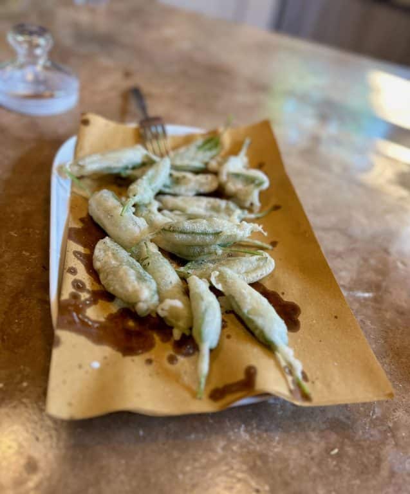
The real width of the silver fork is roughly 21 millimeters.
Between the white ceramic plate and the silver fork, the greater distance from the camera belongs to the silver fork.
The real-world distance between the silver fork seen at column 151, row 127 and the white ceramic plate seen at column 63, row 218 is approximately 158 millimeters.
